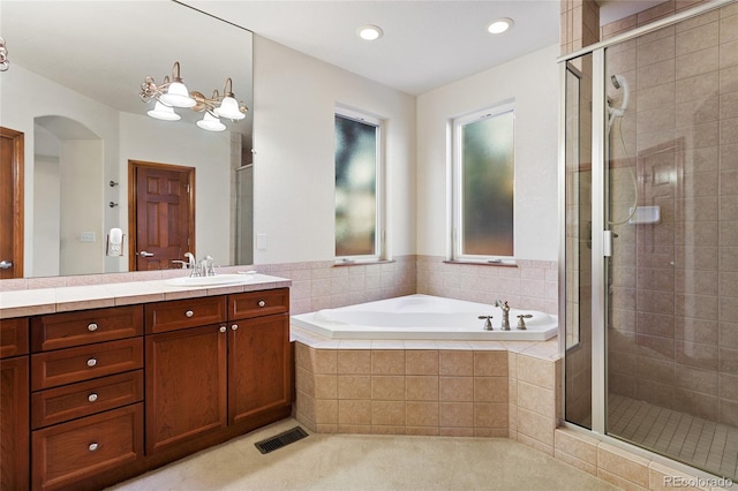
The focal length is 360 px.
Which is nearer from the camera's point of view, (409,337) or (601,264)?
(601,264)

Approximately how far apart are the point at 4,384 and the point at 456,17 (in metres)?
3.04

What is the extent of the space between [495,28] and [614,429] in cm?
256

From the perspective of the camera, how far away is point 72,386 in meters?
1.54

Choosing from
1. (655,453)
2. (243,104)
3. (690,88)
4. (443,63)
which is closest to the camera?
(655,453)

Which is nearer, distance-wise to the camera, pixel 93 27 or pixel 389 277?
pixel 93 27

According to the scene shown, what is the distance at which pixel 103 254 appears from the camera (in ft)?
6.76

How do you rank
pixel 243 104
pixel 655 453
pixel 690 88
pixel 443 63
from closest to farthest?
pixel 655 453 < pixel 690 88 < pixel 243 104 < pixel 443 63

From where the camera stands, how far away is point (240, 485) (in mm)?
1697

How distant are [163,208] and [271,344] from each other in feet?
3.56

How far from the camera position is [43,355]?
148cm

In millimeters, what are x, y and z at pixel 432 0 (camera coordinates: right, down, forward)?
(395, -1513, 2242)

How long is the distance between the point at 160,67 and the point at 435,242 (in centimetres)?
262

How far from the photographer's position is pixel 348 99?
3.23 m

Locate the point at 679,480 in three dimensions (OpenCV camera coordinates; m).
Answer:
(1.33, 1.00, 1.55)

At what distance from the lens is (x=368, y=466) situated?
184cm

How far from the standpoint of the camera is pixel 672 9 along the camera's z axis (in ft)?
7.31

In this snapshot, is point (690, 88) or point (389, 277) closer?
point (690, 88)

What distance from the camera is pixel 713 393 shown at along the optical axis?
1.95 metres

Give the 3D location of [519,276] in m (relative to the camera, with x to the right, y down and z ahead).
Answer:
(1.24, 0.25, 2.99)

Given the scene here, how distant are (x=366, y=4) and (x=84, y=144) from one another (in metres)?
1.83

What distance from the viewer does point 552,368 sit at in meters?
1.91

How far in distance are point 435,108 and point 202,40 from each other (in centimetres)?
214
